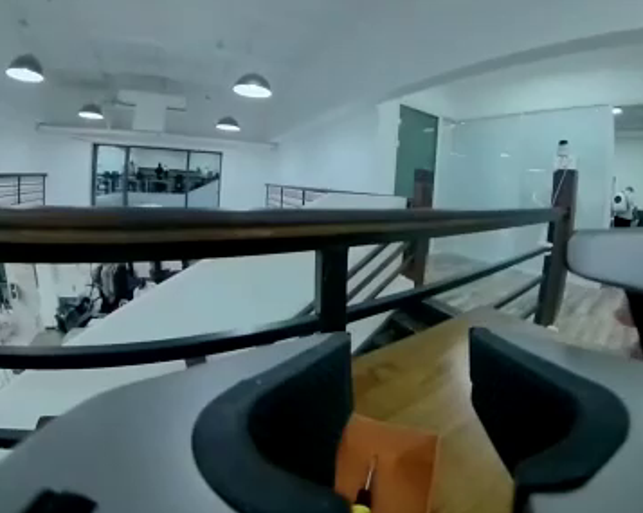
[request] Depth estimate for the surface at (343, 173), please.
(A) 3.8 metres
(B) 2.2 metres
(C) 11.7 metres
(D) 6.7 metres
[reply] A
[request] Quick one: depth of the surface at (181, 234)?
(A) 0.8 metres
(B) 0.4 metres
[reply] B
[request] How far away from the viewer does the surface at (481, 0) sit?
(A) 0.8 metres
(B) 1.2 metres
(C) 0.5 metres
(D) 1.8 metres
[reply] B
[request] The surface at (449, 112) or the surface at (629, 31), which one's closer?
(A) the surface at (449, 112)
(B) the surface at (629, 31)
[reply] B
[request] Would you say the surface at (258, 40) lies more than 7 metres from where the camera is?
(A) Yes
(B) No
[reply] B
